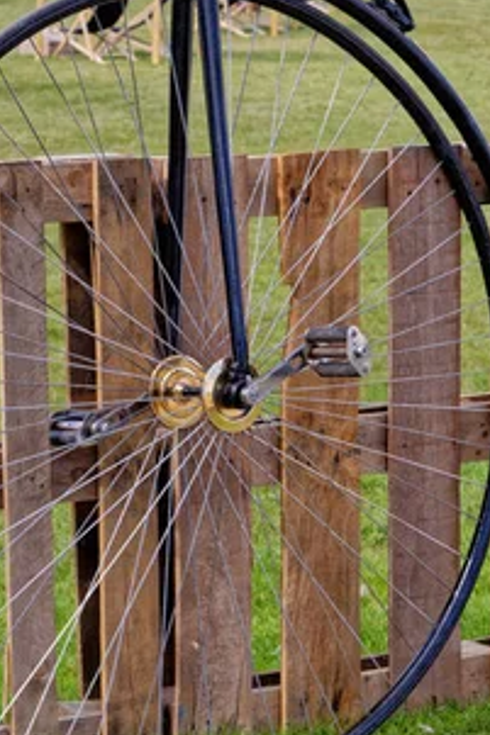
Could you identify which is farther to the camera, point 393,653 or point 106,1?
point 393,653

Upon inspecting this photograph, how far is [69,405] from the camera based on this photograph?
13.4ft

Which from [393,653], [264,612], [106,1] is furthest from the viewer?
[264,612]

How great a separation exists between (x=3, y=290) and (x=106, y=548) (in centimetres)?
54

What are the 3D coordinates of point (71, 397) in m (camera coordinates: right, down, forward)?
(-0.33, 0.06, 4.10)

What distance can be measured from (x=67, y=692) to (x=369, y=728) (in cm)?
91

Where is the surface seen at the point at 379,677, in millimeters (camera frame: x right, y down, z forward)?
(273, 633, 4366)

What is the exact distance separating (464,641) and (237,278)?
48.9 inches

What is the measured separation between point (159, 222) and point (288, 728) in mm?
1052

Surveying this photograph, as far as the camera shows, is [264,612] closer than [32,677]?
No

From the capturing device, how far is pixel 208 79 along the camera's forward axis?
379cm

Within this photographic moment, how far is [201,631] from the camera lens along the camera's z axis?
13.6 ft

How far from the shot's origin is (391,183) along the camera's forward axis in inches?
165

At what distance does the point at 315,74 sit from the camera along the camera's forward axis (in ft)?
74.3

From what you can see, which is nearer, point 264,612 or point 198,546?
point 198,546

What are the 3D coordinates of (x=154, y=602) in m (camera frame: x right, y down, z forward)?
(-0.17, 0.45, 4.09)

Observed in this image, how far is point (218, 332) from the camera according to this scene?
4.10m

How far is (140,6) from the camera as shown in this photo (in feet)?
92.0

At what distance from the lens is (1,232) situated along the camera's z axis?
12.7 ft

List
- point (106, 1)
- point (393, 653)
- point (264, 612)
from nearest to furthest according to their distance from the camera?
point (106, 1), point (393, 653), point (264, 612)

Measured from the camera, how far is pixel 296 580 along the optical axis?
4.25 m

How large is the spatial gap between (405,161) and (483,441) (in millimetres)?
624

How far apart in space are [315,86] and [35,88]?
9.31 feet
